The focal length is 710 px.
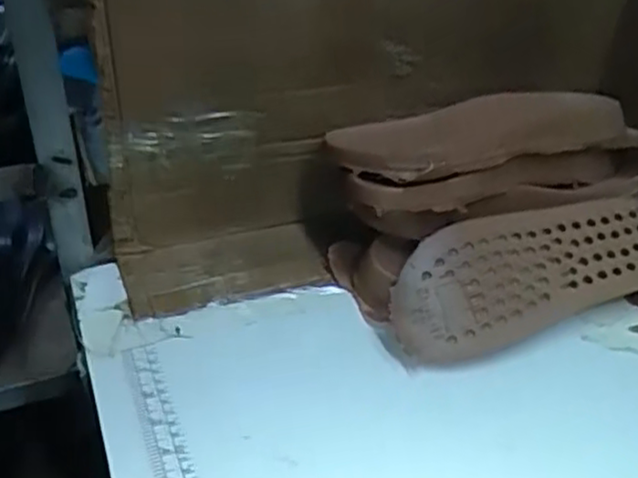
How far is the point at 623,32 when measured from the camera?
2.261 ft

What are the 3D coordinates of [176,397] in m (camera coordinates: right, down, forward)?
(-0.100, 0.111, 0.502)

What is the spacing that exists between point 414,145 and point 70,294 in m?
0.307

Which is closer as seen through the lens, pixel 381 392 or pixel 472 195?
pixel 381 392

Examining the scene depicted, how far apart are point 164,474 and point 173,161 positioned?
0.863ft

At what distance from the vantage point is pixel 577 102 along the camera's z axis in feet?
2.226

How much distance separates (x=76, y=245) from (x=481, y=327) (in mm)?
334

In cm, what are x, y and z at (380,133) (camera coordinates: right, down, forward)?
(5.5, -9.4, 63.8)

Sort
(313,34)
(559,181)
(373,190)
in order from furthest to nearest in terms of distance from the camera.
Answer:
(559,181) → (373,190) → (313,34)

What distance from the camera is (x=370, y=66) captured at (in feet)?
2.050

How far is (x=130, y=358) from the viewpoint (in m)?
0.530

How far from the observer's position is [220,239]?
0.638m

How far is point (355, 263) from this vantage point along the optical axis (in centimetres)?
61.8

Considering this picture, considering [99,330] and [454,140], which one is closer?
[99,330]

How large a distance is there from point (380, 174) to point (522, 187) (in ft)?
0.434

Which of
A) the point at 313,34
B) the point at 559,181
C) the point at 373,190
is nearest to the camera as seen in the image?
the point at 313,34

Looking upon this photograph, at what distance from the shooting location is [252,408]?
49.0cm

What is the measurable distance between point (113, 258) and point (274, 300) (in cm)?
14.2

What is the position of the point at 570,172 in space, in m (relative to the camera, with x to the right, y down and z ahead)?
(0.229, -0.060, 0.651)

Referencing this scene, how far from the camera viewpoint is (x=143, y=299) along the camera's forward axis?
0.581 meters

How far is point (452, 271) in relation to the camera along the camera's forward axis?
22.17 inches

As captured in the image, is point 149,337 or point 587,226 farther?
point 587,226

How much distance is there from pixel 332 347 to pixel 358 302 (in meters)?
0.052
